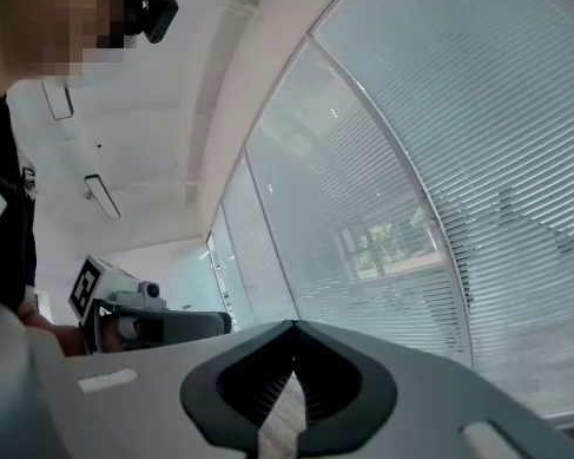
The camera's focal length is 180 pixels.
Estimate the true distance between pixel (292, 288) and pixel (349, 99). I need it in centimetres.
126.1 cm
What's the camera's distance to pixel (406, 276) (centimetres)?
63.8 cm
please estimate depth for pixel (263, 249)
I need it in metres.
1.608 m
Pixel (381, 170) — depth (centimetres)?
66.8 cm
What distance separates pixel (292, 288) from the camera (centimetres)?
133.3 cm
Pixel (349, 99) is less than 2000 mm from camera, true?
yes
